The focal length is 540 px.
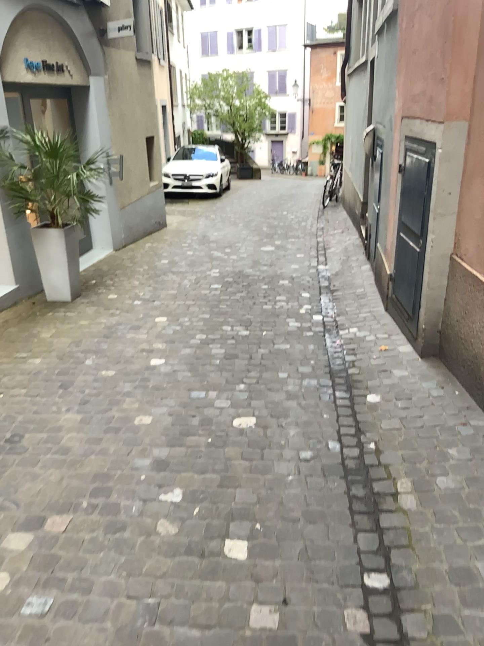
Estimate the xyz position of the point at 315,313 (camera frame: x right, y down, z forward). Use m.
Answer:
(0.63, -0.03, 4.57)

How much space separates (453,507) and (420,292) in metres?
1.59

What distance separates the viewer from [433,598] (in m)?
1.79

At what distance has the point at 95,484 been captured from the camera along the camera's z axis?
239cm

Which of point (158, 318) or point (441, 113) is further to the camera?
point (158, 318)

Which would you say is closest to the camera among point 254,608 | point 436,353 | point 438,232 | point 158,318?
point 254,608

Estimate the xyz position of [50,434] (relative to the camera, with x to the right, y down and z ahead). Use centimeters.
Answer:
(-99, 61, 280)

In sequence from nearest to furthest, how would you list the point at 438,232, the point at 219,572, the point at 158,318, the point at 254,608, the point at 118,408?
the point at 254,608
the point at 219,572
the point at 118,408
the point at 438,232
the point at 158,318

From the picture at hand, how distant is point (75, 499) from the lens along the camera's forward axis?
90.5 inches

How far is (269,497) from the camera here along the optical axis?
231 cm

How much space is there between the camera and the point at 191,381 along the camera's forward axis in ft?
11.2

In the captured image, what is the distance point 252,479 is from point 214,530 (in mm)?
361

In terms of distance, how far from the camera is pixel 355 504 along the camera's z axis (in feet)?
7.42

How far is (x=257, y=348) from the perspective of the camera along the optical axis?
154 inches

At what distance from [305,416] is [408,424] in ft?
1.79

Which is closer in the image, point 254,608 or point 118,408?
point 254,608

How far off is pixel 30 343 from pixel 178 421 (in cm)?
167

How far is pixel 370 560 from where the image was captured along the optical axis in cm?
196

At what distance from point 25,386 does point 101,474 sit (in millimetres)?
1151

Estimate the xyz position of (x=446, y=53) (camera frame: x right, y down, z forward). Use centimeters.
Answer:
(118, -151, 311)

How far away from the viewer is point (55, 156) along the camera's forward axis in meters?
4.68

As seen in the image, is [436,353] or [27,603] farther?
[436,353]

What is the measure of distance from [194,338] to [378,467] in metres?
1.95
